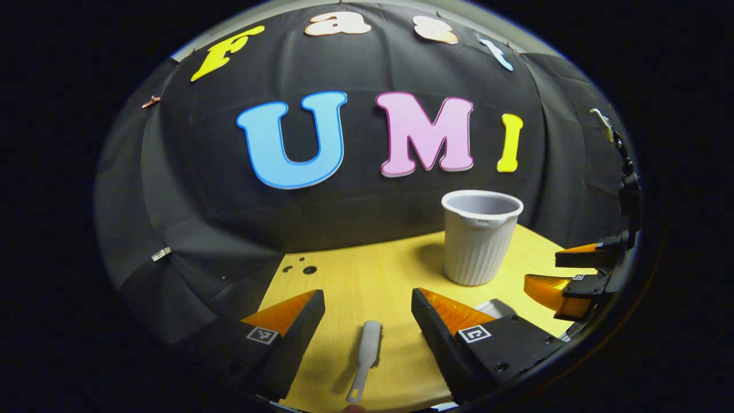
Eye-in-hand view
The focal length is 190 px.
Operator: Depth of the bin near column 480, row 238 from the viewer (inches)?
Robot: 14.4in.
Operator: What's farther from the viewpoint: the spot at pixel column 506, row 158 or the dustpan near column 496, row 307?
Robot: The spot at pixel column 506, row 158.
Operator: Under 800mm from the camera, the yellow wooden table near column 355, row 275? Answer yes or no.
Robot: Yes.
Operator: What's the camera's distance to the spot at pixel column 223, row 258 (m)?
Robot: 0.509m.
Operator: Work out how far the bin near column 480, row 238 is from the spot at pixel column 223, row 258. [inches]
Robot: 32.4in.
